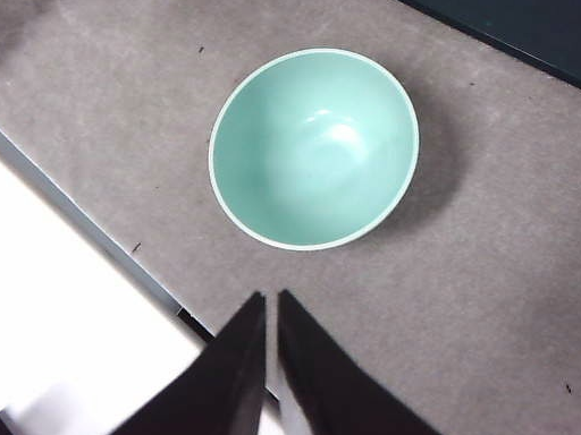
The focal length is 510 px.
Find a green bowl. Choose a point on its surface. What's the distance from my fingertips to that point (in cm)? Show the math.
Where the fingertips would meet: pixel (273, 308), depth ≈ 12.3 cm
Green bowl: pixel (313, 150), depth ≈ 34.0 cm
Ahead = object depth − fingertip depth = 34.0 − 12.3 = 21.7 cm
Right of the fingertips ≈ 2.9 cm
Down from the fingertips ≈ -5.3 cm
Straight-line distance = √(ahead² + right² + down²) = √(21.7² + 2.9² + (-5.3)²) = 22.5 cm
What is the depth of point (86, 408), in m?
0.340
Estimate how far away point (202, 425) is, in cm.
7.1
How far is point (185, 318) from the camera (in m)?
0.343
